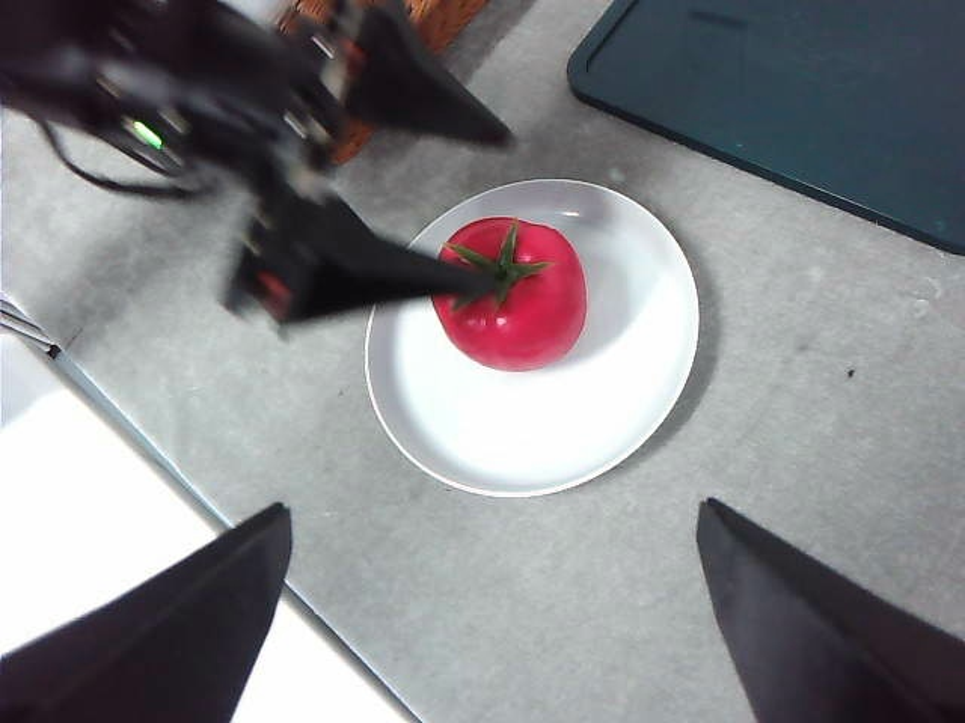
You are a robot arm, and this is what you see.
The left/right gap between the gripper fingers and the tomato measures 0.9 cm right.
I need to move sideways to line up with the plate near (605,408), and the move is 5.7 cm right.
Moving straight along its axis, the tool tip reaches the level of the plate after 21.4 cm.
